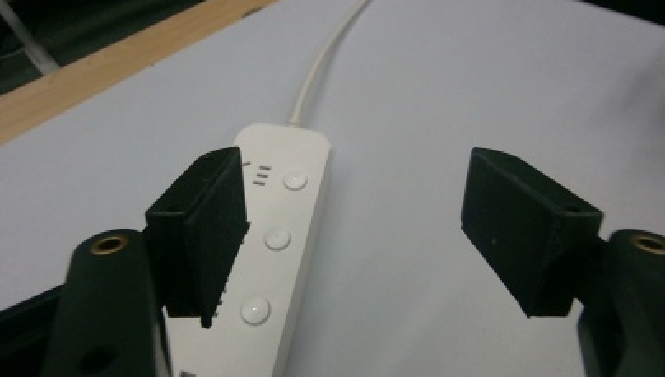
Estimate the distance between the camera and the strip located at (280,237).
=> Around 210 mm.
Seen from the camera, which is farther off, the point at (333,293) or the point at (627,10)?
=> The point at (627,10).
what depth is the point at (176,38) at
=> Around 398 mm.
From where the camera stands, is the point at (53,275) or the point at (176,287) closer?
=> The point at (176,287).
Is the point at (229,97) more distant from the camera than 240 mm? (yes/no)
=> Yes.
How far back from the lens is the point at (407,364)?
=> Around 200 mm.
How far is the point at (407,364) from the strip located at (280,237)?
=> Around 101 mm.
